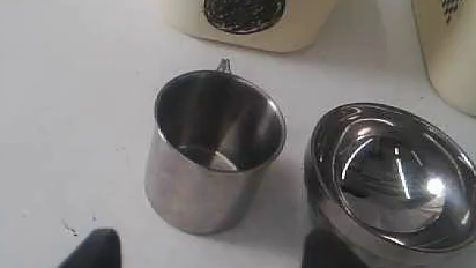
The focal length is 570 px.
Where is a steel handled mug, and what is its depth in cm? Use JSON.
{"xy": [220, 134], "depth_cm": 40.8}
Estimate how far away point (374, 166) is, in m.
0.408
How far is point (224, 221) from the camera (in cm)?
37.6
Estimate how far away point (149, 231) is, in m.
0.373
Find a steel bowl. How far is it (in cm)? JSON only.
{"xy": [399, 190], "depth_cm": 40.3}
